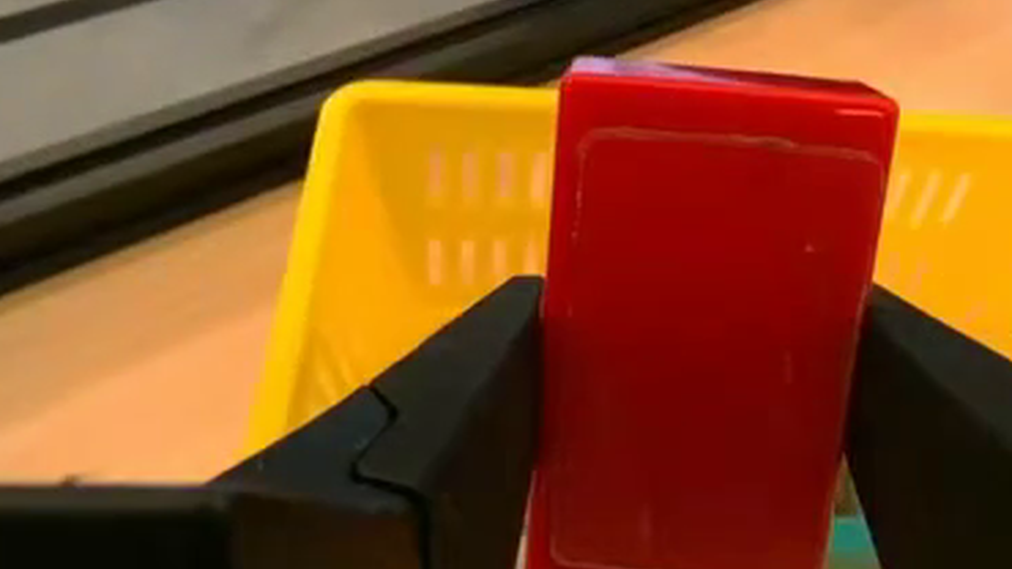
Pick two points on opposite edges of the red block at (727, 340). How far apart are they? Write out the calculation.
True size ≈ 3.3 cm
Opposite edges: (544, 320), (854, 354)
Size in pixels = √((854 − 544)² + (354 − 320)²) = 312 px
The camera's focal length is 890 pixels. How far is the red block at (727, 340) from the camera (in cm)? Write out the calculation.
Distance = focal length × true size ÷ size in pixels = 890 × 3.3 ÷ 312 = 9.4 cm
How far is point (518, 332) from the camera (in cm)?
8.7
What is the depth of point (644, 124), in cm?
8.8
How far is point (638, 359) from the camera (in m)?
0.093
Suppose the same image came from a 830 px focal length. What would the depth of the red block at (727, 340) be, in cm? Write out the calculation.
Distance = focal length × true size ÷ size in pixels = 830 × 3.3 ÷ 312 = 8.8 cm
